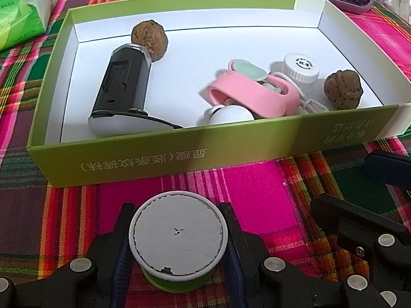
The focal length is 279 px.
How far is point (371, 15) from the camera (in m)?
0.309
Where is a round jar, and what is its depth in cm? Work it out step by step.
Pixel: (179, 238)
Edges: (129, 244), (228, 233)
Apparent span = sqrt((228 - 129)^2 + (244 - 233)^2) = 100 px
Real span ≈ 3.4 cm
Depth = focal length * real span / apparent span = 279 * 3.4 / 100 = 9.5 cm
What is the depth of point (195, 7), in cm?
22.0
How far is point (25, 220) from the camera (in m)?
0.127
